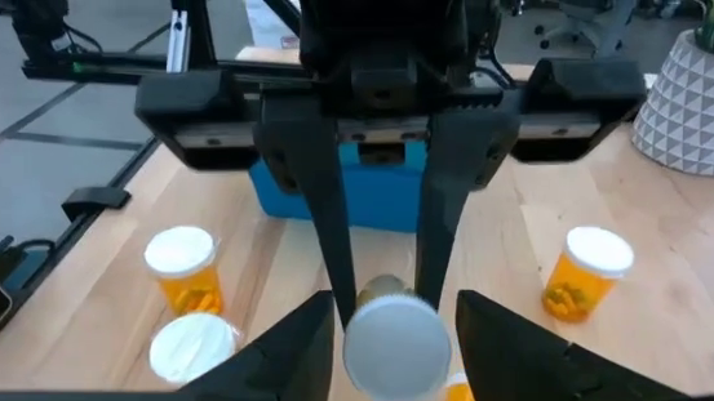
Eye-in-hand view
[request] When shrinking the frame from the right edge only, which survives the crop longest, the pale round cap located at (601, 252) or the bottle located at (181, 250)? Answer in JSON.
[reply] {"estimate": "the bottle"}
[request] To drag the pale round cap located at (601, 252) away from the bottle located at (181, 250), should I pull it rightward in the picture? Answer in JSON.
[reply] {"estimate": "yes"}
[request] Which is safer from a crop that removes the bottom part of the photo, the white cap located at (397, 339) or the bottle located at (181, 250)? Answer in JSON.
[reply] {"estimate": "the bottle"}
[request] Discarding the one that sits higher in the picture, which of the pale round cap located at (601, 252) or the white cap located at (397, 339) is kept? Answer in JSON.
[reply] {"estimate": "the white cap"}
